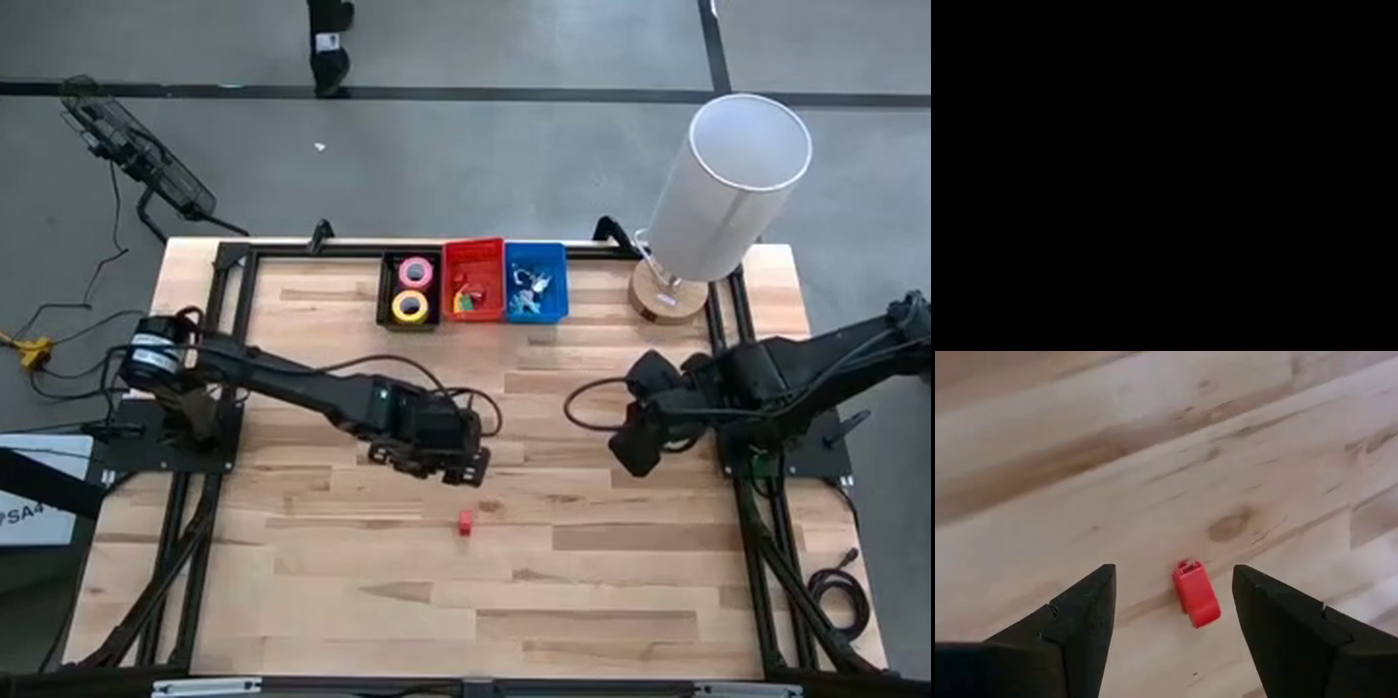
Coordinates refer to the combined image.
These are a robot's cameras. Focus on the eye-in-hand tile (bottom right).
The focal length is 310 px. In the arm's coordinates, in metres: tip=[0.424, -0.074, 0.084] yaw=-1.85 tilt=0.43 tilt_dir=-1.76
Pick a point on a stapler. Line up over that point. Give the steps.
Stapler: pixel (1196, 593)
Where the gripper would land: (1109, 525)
Offset right in the picture ≈ 0.044 m
Offset up in the picture ≈ -0.041 m
Picture right, in the arm's axes = (cos(yaw), sin(yaw)) = (cos(-1.85), sin(-1.85)) = (-0.276, -0.961)
Picture up, in the arm's axes = (-sin(yaw), cos(yaw)) = (0.961, -0.276)
Move = offset right × picture right + offset up × picture up = 0.044 × (-0.276, -0.961) + (-0.041) × (0.961, -0.276) = (-0.052, -0.031) m
Goal = tip + move = (0.424, -0.074) + (-0.052, -0.031) = (0.372, -0.105) m
Distance to move = √((-0.052)² + (-0.031)²) = 0.061 m
Lined up before the move (within 0.02 m)? 0.061 ≥ 0.02, so no
